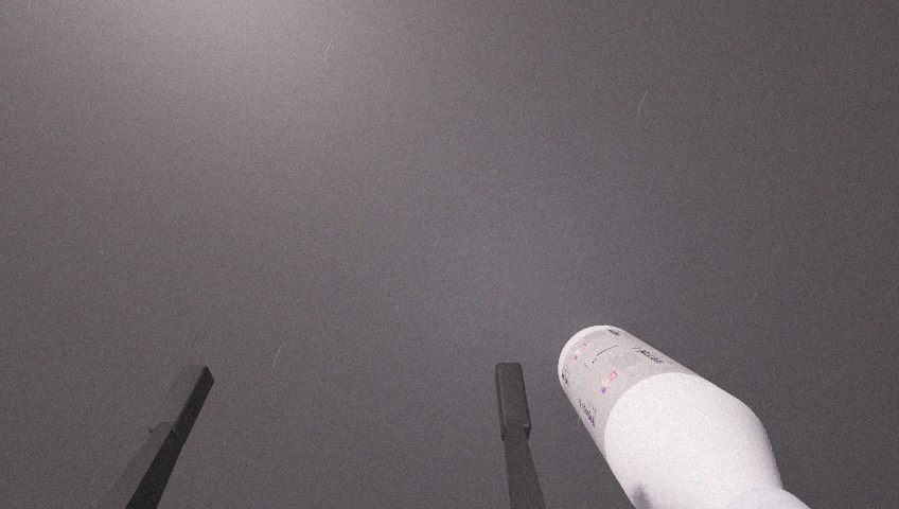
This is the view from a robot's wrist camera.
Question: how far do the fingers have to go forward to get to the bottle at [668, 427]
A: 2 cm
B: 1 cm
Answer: A

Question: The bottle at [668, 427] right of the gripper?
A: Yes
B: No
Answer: A

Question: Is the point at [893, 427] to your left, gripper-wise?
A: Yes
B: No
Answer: B

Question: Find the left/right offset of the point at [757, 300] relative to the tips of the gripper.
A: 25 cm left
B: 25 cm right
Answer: B

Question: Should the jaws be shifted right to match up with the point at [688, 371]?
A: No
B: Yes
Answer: B

